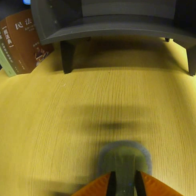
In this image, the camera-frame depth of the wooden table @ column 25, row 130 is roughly 24.2 cm.
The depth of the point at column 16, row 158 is 20.3 cm.
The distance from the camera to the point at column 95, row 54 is 38.1 cm.
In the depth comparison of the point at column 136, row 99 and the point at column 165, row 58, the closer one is the point at column 136, row 99.
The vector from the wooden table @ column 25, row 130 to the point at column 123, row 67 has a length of 27.6 cm.
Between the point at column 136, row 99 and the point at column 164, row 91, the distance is 6.4 cm.
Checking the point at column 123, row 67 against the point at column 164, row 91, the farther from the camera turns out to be the point at column 123, row 67.
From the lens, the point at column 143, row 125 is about 20.3 cm away.
